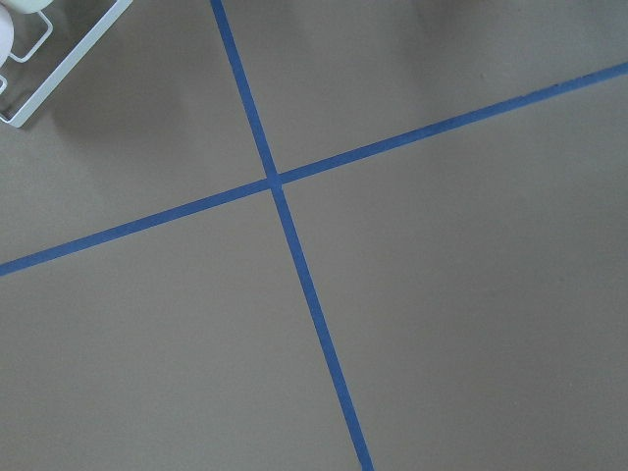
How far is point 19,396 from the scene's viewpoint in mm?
387

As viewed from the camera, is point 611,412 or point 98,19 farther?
point 98,19

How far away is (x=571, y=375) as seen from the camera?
15.09 inches

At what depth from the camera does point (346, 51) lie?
408mm

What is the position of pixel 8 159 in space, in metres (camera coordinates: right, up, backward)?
(-0.272, 0.070, -0.404)

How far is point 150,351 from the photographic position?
1.275ft

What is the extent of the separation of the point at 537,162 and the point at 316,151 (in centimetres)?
19.3

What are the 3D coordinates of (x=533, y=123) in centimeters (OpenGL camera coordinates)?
(19.2, 10.1, -40.1)

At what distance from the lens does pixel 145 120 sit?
1.328 ft

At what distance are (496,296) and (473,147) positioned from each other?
13.1 cm

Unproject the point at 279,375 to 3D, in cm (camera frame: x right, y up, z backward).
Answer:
(-3.0, -11.6, -38.6)

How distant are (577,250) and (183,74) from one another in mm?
377

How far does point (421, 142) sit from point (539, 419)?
0.254 m

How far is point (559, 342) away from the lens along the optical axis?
385mm

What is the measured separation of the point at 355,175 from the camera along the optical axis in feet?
1.308

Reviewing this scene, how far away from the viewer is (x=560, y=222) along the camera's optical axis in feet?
1.291

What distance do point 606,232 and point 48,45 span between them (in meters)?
0.518

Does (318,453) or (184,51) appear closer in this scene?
(318,453)

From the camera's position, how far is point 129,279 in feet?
1.291

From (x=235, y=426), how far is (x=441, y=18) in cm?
39.9
